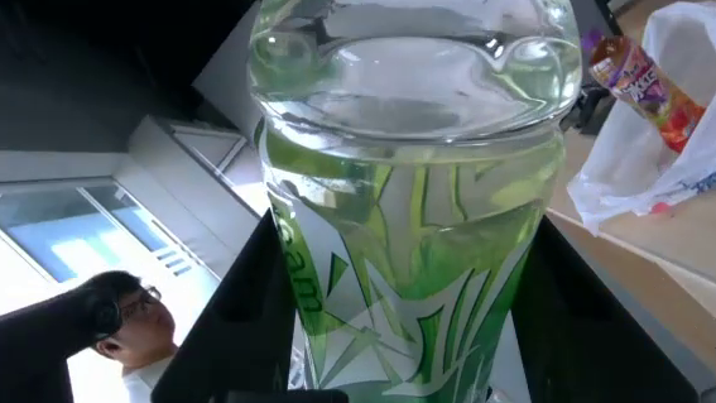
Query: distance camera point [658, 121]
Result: About 57.1 cm.
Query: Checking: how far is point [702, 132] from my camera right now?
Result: About 46.2 cm.
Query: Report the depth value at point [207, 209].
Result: About 332.3 cm.
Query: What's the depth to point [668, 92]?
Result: About 55.0 cm.
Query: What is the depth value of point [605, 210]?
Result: About 56.9 cm.
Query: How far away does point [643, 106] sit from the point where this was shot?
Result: About 57.2 cm.
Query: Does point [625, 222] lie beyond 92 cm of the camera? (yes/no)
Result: No.
